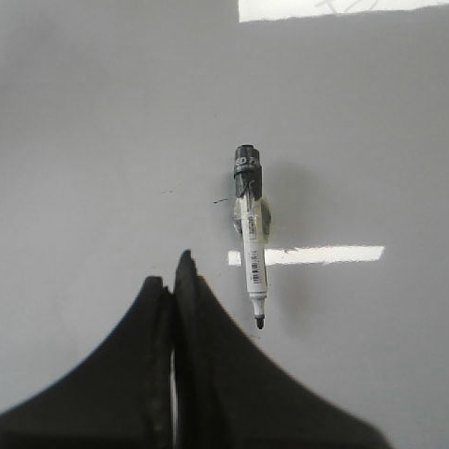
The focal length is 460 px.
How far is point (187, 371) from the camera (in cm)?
8.9
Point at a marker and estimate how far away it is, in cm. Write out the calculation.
Location: (252, 210)
Opposite edges: (252, 145), (252, 302)
Size in the image = 302 - 145 = 157 px
Physical size ≈ 11.8 cm
Depth = focal length · physical size / size in the image = 460 · 11.8 / 157 = 34.6 cm
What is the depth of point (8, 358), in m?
0.359
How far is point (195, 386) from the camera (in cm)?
7.9
